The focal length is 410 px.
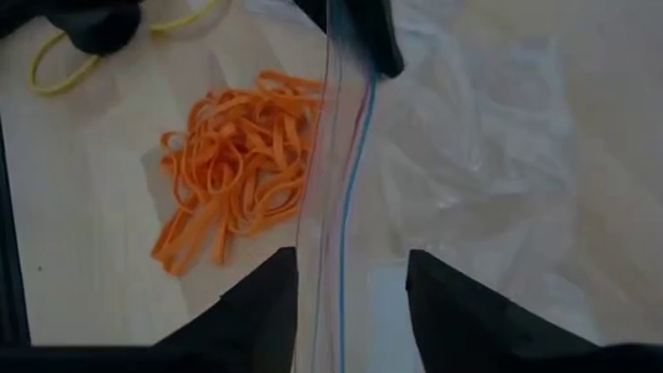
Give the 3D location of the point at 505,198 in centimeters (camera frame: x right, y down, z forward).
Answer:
(9.7, 0.7, 23.1)

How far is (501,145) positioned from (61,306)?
30.8cm

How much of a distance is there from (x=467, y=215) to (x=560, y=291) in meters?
0.058

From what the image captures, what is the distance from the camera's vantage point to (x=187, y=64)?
1.059ft

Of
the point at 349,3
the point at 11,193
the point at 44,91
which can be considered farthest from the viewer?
the point at 44,91

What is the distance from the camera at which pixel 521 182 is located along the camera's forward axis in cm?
23.3

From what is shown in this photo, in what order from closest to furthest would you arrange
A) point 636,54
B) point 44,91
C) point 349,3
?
1. point 349,3
2. point 636,54
3. point 44,91

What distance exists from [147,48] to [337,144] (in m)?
0.199

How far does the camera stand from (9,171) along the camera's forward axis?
326 millimetres

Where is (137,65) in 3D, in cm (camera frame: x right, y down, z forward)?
(-16.4, -10.2, 33.5)

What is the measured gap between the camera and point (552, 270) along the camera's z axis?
21.3 centimetres

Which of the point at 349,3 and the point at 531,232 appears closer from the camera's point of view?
the point at 349,3

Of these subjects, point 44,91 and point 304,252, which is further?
point 44,91

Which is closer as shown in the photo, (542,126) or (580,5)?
(542,126)

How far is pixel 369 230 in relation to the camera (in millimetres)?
241

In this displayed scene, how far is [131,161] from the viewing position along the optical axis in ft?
0.984

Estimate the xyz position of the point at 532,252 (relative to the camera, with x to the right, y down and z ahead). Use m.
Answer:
(0.106, 0.035, 0.218)

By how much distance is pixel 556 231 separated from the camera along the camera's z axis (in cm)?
21.9

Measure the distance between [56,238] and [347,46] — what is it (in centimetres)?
27.6

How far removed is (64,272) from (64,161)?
0.308 ft

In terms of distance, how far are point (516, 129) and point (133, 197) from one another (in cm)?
25.9

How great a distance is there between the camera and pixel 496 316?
0.220 ft

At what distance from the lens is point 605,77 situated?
24.5 cm
